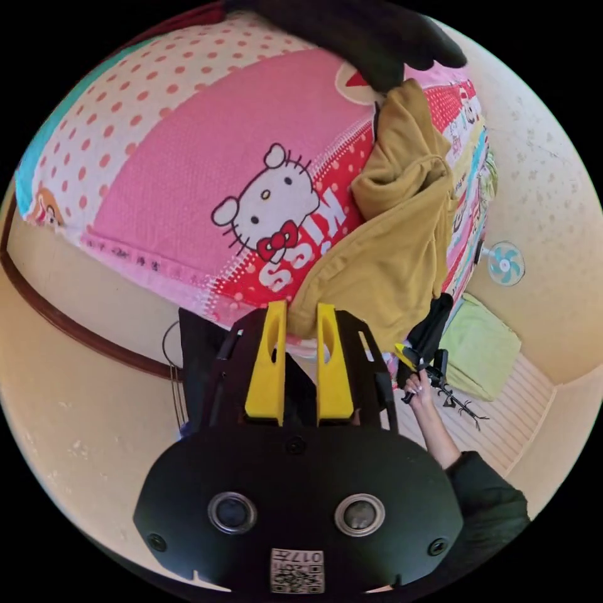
distance from camera to pixel <180, 228> ... 0.097 meters
distance from pixel <344, 233> to pixel <169, 186> ... 0.164 meters
point-to-point distance pixel <180, 228>–pixel <173, 232> ... 0.006 meters
camera-to-pixel <344, 233> distance ... 0.177 meters
camera-to-pixel <213, 294> distance ... 0.140 meters
range pixel <193, 166> to pixel <213, 294> ... 0.102 meters
